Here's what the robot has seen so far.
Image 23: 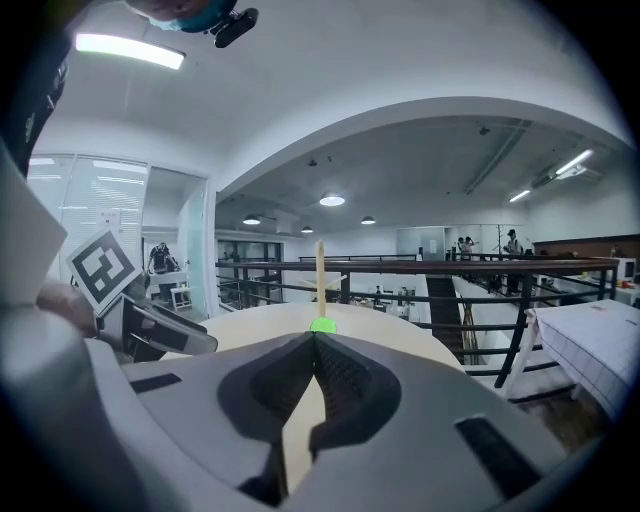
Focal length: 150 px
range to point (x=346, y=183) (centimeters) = 430
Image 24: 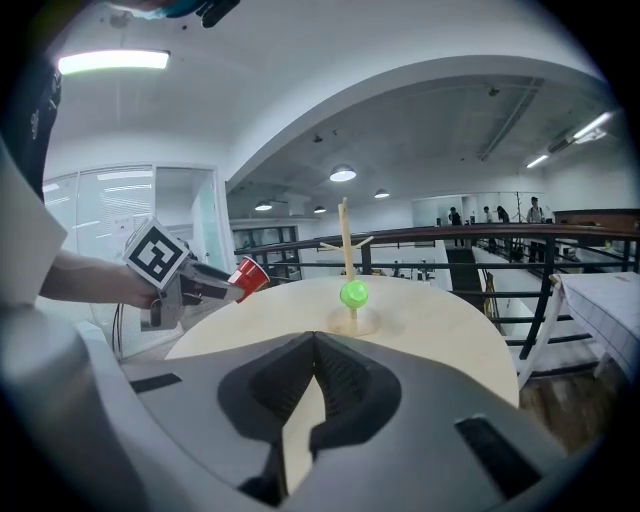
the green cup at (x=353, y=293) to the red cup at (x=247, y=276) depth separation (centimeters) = 4
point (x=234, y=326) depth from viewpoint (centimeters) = 47
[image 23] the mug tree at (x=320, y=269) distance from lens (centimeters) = 40
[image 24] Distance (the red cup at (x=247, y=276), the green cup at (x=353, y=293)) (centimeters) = 22
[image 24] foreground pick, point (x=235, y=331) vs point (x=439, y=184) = point (x=235, y=331)
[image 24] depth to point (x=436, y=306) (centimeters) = 40
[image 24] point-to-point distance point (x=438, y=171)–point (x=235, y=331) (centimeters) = 653
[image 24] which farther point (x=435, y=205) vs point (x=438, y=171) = point (x=435, y=205)
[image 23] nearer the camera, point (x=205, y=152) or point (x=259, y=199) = point (x=205, y=152)
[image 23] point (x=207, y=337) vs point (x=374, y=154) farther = point (x=374, y=154)
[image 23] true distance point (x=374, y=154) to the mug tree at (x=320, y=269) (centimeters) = 371
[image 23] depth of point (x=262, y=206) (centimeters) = 510
